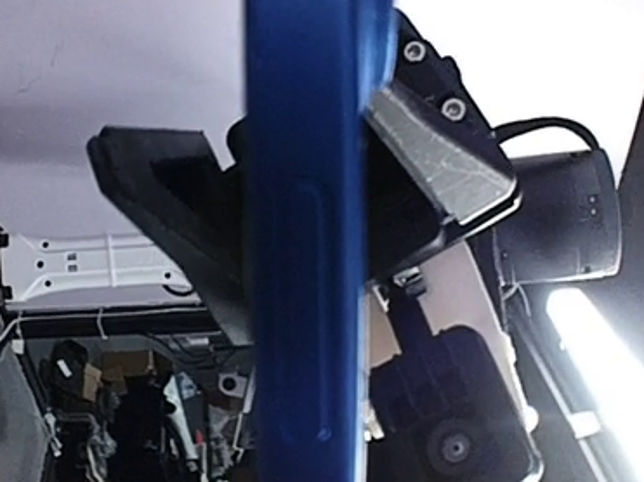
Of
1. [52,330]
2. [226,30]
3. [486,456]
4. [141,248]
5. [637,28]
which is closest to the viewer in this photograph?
[486,456]

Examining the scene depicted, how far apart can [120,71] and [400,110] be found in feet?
1.945

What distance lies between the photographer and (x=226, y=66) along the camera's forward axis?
0.655 metres

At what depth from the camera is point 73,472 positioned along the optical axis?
2.869 meters

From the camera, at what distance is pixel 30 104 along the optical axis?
636 millimetres

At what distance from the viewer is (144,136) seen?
13.2cm

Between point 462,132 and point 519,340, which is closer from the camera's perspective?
point 462,132

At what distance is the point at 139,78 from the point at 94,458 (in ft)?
9.698

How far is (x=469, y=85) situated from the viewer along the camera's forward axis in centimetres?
72.1

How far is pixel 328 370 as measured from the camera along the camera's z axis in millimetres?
44

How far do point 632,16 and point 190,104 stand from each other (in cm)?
59.7

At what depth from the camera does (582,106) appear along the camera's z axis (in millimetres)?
762

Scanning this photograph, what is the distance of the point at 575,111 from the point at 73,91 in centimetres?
65.4

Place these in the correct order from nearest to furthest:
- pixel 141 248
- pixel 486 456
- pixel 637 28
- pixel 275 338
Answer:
1. pixel 275 338
2. pixel 486 456
3. pixel 141 248
4. pixel 637 28

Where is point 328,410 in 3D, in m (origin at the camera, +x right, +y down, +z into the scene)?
(0.001, 0.013, 0.045)

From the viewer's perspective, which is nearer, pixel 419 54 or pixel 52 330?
pixel 419 54

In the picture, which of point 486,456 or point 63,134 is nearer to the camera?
point 486,456

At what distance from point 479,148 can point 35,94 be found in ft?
2.053

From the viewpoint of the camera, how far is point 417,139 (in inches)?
5.10

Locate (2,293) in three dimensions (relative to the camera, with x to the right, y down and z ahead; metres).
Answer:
(-0.279, 0.048, 0.471)

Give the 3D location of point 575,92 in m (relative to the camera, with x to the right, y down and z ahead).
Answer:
(0.348, -0.200, 0.748)

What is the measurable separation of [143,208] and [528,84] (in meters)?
0.716

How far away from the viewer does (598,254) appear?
225mm
